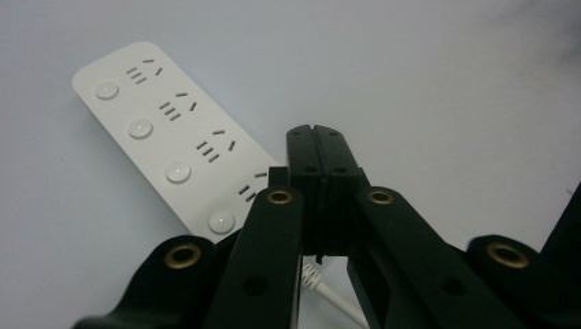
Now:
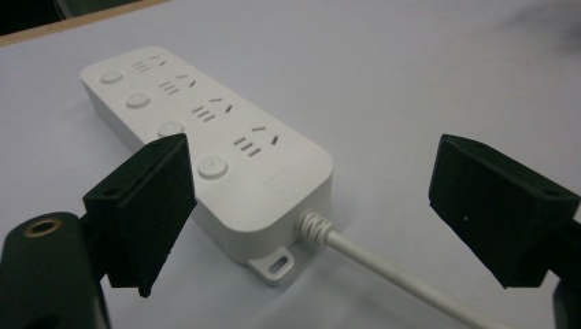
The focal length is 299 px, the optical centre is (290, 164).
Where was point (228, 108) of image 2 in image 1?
[231, 145]
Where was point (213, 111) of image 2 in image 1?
[216, 149]
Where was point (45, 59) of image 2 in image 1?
[14, 27]
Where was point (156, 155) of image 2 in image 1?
on the gripper
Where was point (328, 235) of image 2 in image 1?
[318, 285]
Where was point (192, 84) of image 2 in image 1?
[193, 107]
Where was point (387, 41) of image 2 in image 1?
[390, 30]
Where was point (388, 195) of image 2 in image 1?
hidden
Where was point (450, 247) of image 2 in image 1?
hidden
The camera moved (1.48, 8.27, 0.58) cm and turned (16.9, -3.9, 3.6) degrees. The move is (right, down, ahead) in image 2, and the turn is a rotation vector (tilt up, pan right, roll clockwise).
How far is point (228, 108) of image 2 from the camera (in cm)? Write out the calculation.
Same point in image 1: (231, 145)
Lens distortion: small
Without the rotation = (231, 145) rotated by (-16.9, 3.9, -3.6) degrees = (252, 237)
Disparity in y = 237 - 108 = 129 px
Pixels from centre = 237 - 164 = 73 px
Depth = (focal length * move down - pixels from centre * move ahead) / disparity = (299 * 8.27 - 73 * 0.58) / 129 = (2472.73 - 42.34) / 129 = 2430.39 / 129 = 18.8 cm
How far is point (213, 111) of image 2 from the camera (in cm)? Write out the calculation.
Same point in image 1: (216, 149)
Lens distortion: small
Without the rotation = (216, 149) rotated by (-16.9, 3.9, -3.6) degrees = (237, 242)
Disparity in y = 242 - 111 = 131 px
Pixels from centre = 242 - 164 = 78 px
Depth = (focal length * move down - pixels from centre * move ahead) / disparity = (299 * 8.27 - 78 * 0.58) / 131 = (2472.73 - 45.24) / 131 = 2427.49 / 131 = 18.5 cm
